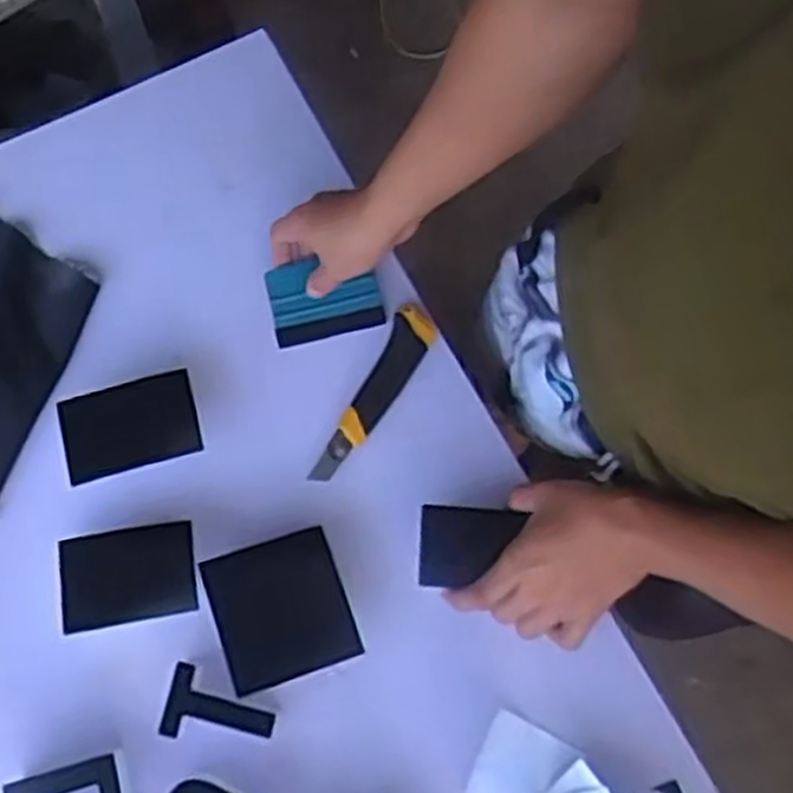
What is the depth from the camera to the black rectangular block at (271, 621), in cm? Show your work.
Edge pixels: (260, 543), (303, 676)
True size parallel to the image plane ~ 10.9 cm
Size in the image = sqrt((303 - 260)**2 + (676 - 543)**2) = 140 px
Focal length ~ 940 px
Distance from the camera = focal length * true size / size in the image = 940 * 10.9 / 140 = 73.2 cm
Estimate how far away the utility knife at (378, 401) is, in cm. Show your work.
Edge pixels: (425, 311), (313, 480)
True size parallel to the image plane ~ 17.6 cm
Size in the image = sqrt((425 - 313)**2 + (480 - 311)**2) = 203 px
Distance from the camera = focal length * true size / size in the image = 940 * 17.6 / 203 = 81.5 cm
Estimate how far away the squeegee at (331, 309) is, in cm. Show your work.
Edge pixels: (270, 309), (379, 282)
True size parallel to the image plane ~ 10.0 cm
Size in the image = sqrt((379 - 270)**2 + (309 - 282)**2) = 112 px
Distance from the camera = focal length * true size / size in the image = 940 * 10.0 / 112 = 83.9 cm
